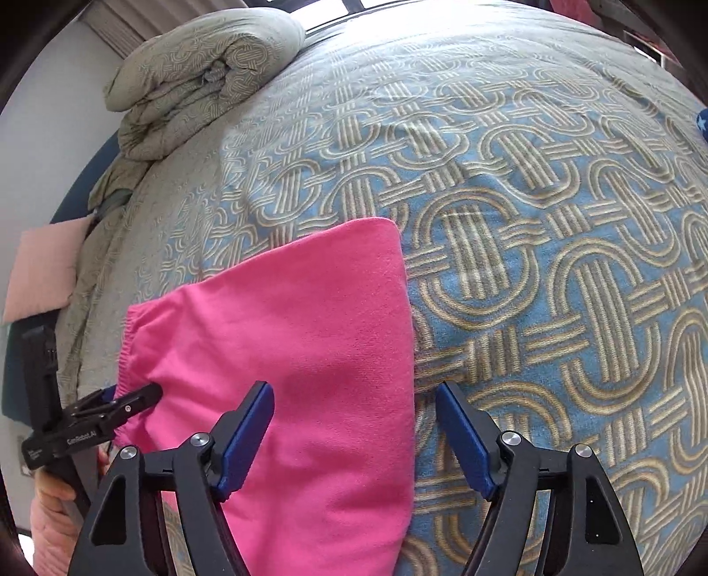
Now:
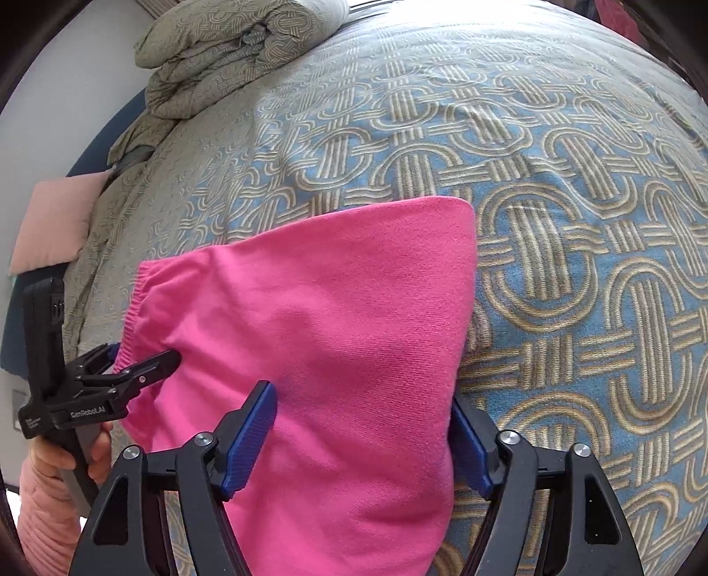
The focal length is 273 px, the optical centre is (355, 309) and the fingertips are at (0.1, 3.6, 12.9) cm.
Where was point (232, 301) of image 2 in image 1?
[207, 334]
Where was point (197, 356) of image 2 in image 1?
[181, 387]
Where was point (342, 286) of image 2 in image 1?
[295, 312]
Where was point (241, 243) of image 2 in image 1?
[209, 281]
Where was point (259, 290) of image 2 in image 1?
[231, 322]
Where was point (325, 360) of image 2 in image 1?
[288, 378]
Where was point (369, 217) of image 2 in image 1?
[311, 246]
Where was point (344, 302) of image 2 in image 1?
[298, 326]
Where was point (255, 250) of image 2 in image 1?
[221, 286]
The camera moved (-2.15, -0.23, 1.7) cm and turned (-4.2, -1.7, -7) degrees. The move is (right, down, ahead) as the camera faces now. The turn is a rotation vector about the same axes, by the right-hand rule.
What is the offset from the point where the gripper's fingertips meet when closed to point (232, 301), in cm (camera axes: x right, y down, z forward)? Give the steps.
Same point in image 1: (207, 334)
Lens distortion: too large to triangulate
Estimated depth ≈ 14.6 cm
Right of the camera ≈ -7.1 cm
Down from the camera ≈ -0.5 cm
Offset = (right, down, depth) - fingertips = (-7.1, -0.5, 14.6) - (0.1, 3.6, 12.9) = (-7.2, -4.1, 1.7) cm
Between the fingers? no
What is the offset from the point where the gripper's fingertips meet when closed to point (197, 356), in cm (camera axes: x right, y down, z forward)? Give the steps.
Same point in image 1: (181, 387)
Lens distortion: too large to triangulate
Estimated depth ≈ 14.9 cm
Right of the camera ≈ -9.9 cm
Down from the camera ≈ 3.0 cm
Offset = (right, down, depth) - fingertips = (-9.9, 3.0, 14.9) - (0.1, 3.6, 12.9) = (-10.0, -0.6, 2.0) cm
Between the fingers? no
